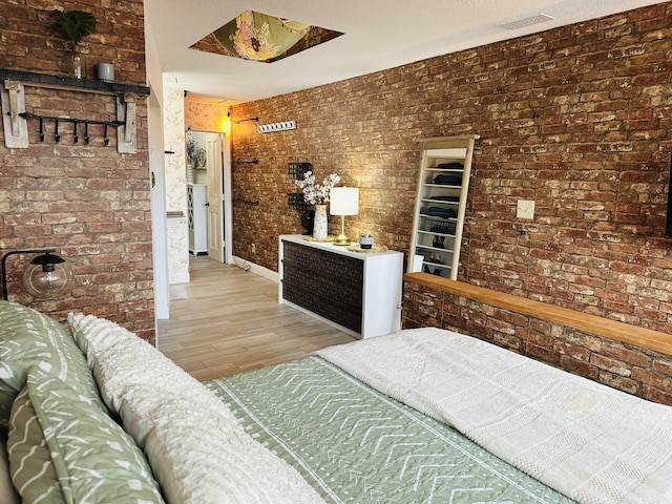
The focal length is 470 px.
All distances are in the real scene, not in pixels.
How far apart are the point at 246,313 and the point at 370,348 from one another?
3.17 m

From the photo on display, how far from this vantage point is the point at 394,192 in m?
4.47

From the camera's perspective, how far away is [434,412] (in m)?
1.60

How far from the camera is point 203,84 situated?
5633mm

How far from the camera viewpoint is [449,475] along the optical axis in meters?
1.28

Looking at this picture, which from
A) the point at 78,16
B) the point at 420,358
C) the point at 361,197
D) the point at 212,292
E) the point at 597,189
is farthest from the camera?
the point at 212,292

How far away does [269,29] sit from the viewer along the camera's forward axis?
12.3ft

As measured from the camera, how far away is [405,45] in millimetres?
3713

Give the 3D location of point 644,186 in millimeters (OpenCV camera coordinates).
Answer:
(1776, -378, 2703)

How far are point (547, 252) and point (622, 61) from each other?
123 centimetres

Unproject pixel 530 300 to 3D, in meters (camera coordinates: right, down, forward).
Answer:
(1.35, 0.34, 3.26)

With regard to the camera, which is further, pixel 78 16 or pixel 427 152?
pixel 427 152

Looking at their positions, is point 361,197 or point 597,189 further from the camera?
point 361,197

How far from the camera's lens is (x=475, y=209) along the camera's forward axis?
3680 mm

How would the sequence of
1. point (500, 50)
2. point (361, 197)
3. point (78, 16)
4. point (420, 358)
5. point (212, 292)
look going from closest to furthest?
point (420, 358), point (78, 16), point (500, 50), point (361, 197), point (212, 292)

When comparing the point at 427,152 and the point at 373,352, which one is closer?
the point at 373,352

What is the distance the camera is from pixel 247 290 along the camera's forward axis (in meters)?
6.11

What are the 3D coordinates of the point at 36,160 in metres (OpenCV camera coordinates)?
(-1.68, -0.51, 2.62)

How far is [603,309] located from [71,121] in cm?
336

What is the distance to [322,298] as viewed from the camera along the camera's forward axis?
4.86 meters

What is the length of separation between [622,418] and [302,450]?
108 cm

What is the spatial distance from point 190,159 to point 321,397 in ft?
26.8

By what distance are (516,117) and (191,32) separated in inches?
97.5
